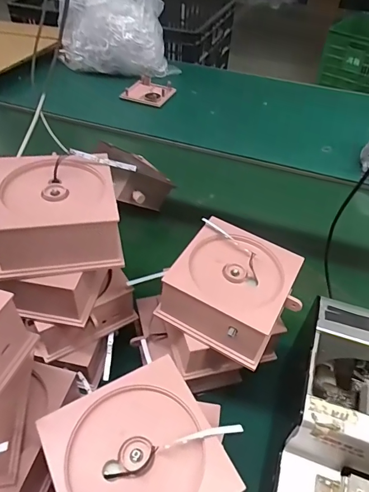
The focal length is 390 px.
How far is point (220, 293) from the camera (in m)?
0.348
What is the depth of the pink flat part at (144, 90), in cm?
97.7
